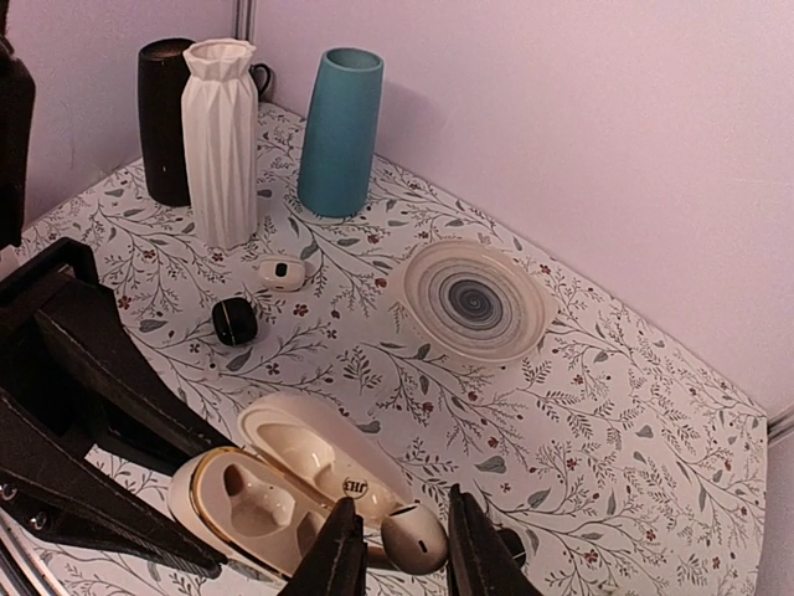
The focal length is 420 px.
| tool tip to the white vase at (x=218, y=98) | 38.1 cm |
| pre-approach end effector alignment for the teal vase at (x=345, y=98) | 5.7 cm left; 10.0 cm up |
| gripper advance to level with the teal vase at (x=345, y=98) | 41.5 cm |
| sideways alignment to the white earbud at (x=412, y=533) | 0.2 cm right |
